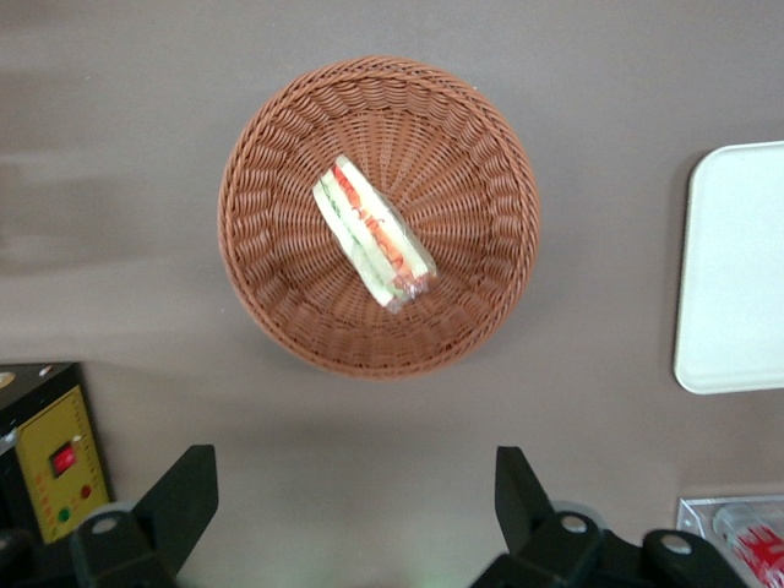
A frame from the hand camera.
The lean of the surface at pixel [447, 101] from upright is 23°.
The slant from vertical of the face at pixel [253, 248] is 28°.
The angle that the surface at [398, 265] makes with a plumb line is 58°.
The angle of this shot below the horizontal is 74°.
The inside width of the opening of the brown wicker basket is 273 millimetres.
